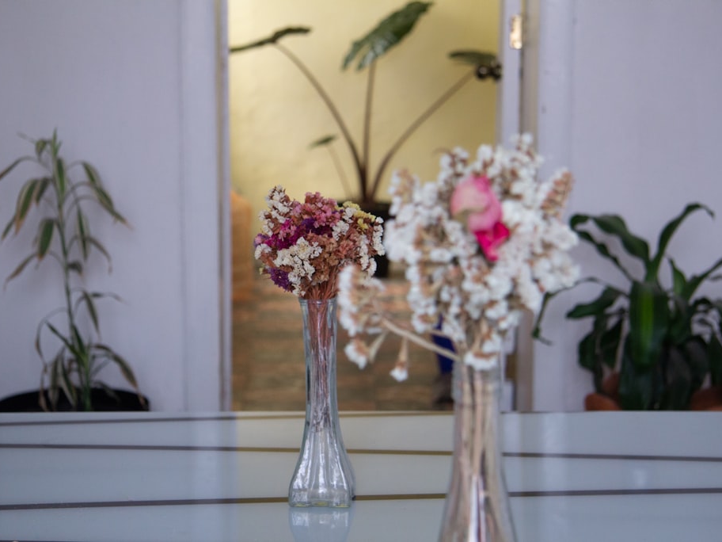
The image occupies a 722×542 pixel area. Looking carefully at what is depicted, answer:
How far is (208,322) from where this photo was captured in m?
3.11

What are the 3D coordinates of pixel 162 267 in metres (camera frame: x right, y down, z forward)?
(-0.67, -0.01, 3.09)

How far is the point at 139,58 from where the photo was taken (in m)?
3.03

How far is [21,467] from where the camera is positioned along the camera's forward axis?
137 centimetres

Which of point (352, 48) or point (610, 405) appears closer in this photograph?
point (610, 405)

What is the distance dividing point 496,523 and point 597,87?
2.53m

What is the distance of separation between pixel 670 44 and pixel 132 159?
73.0 inches

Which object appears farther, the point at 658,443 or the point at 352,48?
the point at 352,48

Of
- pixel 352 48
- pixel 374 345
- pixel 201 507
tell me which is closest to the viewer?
pixel 374 345

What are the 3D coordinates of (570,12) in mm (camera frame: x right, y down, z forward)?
(704, -869, 3075)

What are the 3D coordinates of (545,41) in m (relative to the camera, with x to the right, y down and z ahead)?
(0.63, -0.78, 3.10)

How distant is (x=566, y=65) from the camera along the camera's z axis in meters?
3.10

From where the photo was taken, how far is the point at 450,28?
692 centimetres

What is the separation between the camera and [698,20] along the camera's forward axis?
3.10 m

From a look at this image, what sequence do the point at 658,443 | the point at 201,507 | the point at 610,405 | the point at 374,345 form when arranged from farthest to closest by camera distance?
1. the point at 610,405
2. the point at 658,443
3. the point at 201,507
4. the point at 374,345

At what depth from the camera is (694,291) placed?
290 centimetres

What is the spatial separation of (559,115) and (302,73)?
4139 mm

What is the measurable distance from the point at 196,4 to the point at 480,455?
2506mm

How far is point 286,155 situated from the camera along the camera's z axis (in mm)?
7069

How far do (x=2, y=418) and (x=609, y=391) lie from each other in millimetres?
1954

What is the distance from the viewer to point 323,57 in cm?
693

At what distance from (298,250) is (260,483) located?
14.7 inches

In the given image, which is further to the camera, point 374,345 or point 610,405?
point 610,405
